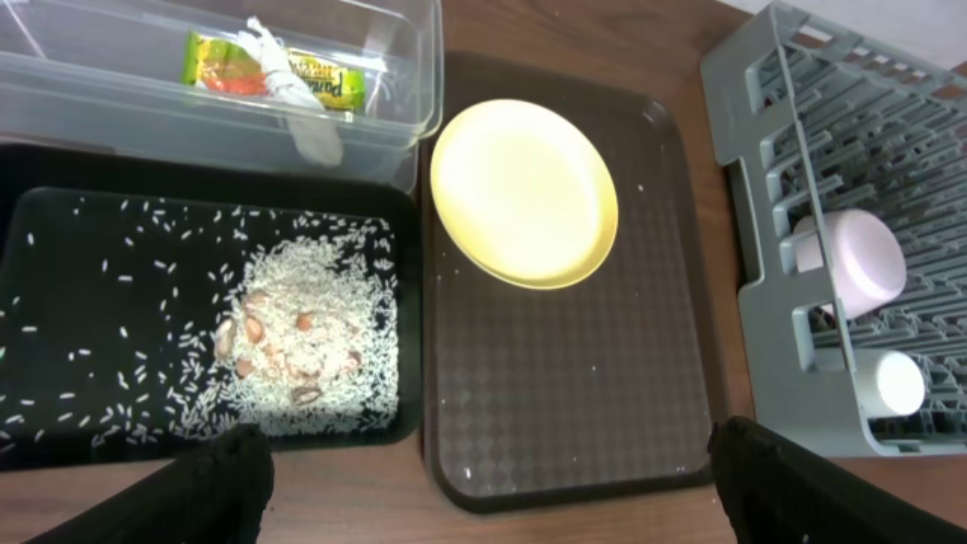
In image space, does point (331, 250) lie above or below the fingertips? Point (331, 250) appears above the fingertips in the shot.
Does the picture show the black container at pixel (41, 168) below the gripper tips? No.
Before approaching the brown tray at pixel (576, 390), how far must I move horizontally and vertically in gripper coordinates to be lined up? Move 7.7 cm right and 20.6 cm down.
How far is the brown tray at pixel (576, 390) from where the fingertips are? About 34.4 cm straight-line.
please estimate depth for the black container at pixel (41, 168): 30.7 cm, roughly.
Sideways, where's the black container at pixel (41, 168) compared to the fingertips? Maybe 28.2 cm left.
